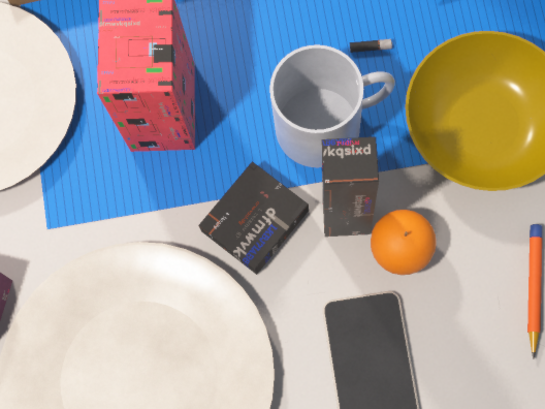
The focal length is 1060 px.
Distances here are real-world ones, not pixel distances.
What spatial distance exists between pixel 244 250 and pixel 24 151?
0.823ft

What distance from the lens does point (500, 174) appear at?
105.9cm

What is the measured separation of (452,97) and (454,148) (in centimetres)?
5.5

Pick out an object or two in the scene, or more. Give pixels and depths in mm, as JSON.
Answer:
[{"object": "bowl", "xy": [489, 111], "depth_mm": 1088}]

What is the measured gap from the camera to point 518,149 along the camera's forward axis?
107.5 centimetres

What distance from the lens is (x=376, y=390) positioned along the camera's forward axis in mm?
1017

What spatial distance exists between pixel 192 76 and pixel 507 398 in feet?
1.480

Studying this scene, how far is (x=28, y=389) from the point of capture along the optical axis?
1029 mm

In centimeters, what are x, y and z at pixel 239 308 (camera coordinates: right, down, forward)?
(-3.1, 10.1, 103.4)

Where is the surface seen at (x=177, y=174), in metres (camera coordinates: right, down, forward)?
(-0.097, -0.031, 1.091)

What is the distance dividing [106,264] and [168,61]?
0.743ft

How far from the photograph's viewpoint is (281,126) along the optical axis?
1.013 meters

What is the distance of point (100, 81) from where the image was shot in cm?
94.2

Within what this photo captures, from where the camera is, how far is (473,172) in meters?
1.061

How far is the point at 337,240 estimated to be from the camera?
1.066m
